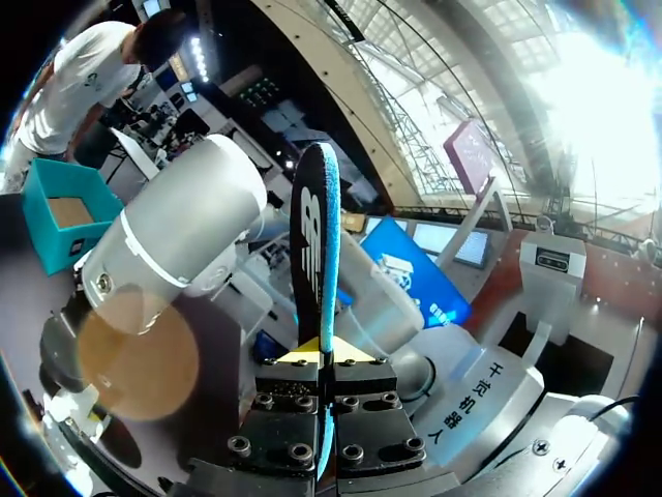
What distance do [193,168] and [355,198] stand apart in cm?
640.6

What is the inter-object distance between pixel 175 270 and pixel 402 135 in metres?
6.216

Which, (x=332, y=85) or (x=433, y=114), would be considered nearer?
(x=433, y=114)

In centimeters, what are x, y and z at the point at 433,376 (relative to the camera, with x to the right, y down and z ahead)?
(25.1, 29.3, 42.1)

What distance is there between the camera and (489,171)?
5.985 ft

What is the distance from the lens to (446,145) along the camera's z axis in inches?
63.77

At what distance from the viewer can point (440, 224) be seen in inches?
128.54

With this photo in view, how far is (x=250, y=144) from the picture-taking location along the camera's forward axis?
5468mm

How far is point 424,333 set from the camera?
0.553 meters

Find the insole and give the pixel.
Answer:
(308, 243)

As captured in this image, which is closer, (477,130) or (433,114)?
(477,130)

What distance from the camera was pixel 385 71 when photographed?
415.1cm

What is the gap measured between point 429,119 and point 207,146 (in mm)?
5869

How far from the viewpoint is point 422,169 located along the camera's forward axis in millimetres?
5152

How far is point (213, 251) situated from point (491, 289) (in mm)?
2543

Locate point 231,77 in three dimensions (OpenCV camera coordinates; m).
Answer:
(-2.997, -5.403, 4.558)

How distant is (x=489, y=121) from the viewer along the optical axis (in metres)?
2.490

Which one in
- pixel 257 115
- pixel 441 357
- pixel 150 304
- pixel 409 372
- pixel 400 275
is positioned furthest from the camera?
pixel 257 115
